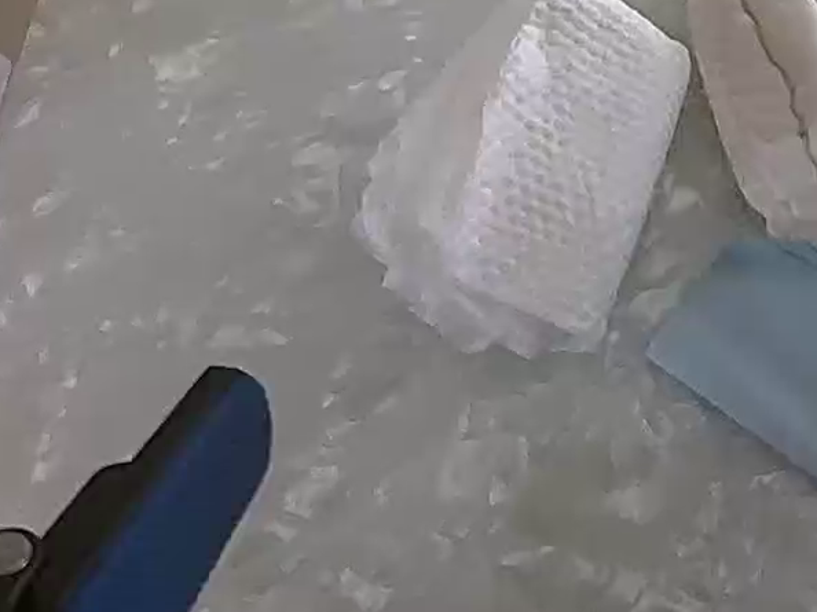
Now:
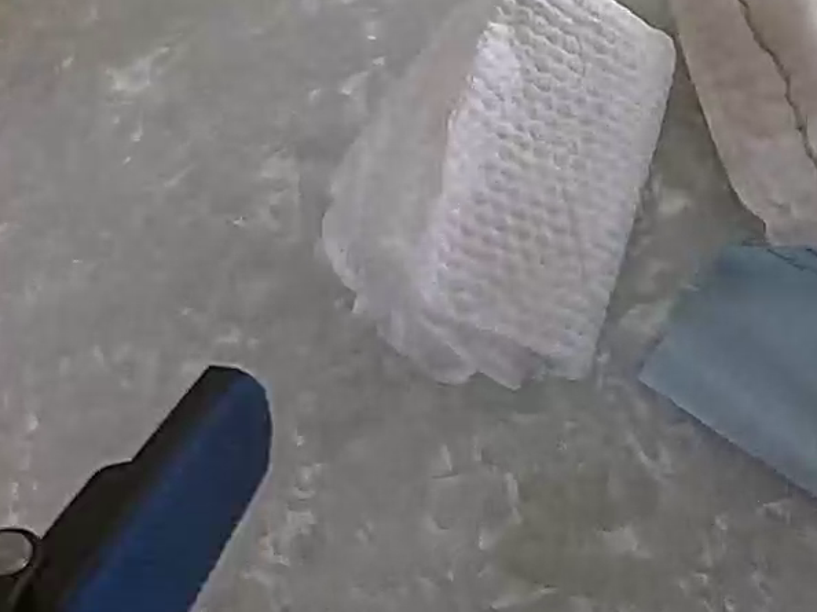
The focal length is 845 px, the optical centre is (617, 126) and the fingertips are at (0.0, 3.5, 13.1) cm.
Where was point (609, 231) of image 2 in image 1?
[625, 218]
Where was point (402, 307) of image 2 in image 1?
[431, 280]
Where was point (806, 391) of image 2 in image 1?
[799, 373]
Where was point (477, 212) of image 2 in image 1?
[505, 194]
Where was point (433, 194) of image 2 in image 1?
[466, 177]
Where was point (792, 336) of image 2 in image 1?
[789, 322]
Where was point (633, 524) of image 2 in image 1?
[634, 490]
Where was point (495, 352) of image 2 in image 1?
[516, 323]
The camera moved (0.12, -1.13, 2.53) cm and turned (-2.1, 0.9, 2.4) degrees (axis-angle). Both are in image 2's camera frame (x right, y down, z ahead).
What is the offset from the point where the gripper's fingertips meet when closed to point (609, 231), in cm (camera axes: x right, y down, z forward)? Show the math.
Match in image 1: (625, 218)
Lens distortion: small
Without the rotation = (625, 218) rotated by (2.1, -0.9, -2.4) degrees = (615, 187)
Parallax in y = 187 − 231 = -44 px
Pixels from centre = 187 − 126 = 61 px
Depth = (focal length × move down − pixels from centre × move ahead) / parallax = (845 × (-1.13) − 61 × 2.53) / (-44) = (-954.85 − 154.33) / (-44) = -1109.18 / (-44) = 25.2 cm
Right of the camera = (x − centre x) × depth / focal length = (609 − 617) × 25.2 / 845 = -0.2 cm
Down from the camera = (y − centre y) × depth / focal length = (231 − 126) × 25.2 / 845 = 3.1 cm
From the fingertips = (right, down, depth) − fingertips = (-0.2, 3.1, 25.2) − (0.0, 3.5, 13.1) = (-0.2, -0.4, 12.1) cm
Between the fingers? no
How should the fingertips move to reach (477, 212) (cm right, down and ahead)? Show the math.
Match in image 1: (505, 194)
Lens distortion: small
Without the rotation = (505, 194) rotated by (2.1, -0.9, -2.4) degrees = (494, 168)
Parallax in y = 168 − 212 = -44 px
Pixels from centre = 168 − 126 = 42 px
Depth = (focal length × move down − pixels from centre × move ahead) / parallax = (845 × (-1.13) − 42 × 2.53) / (-44) = (-954.85 − 106.26) / (-44) = -1061.11 / (-44) = 24.1 cm
Right of the camera = (x − centre x) × depth / focal length = (477 − 617) × 24.1 / 845 = -4.0 cm
Down from the camera = (y − centre y) × depth / focal length = (212 − 126) × 24.1 / 845 = 2.5 cm
From the fingertips = (right, down, depth) − fingertips = (-4.0, 2.5, 24.1) − (0.0, 3.5, 13.1) = (-4.0, -1.0, 11.0) cm
Between the fingers? no
